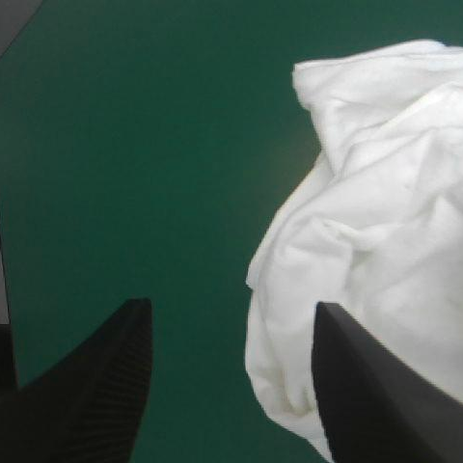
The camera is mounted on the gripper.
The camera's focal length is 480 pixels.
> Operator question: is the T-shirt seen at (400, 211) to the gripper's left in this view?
No.
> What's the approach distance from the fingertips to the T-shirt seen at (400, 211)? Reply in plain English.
To be level with the T-shirt seen at (400, 211), the gripper must still advance 97mm.
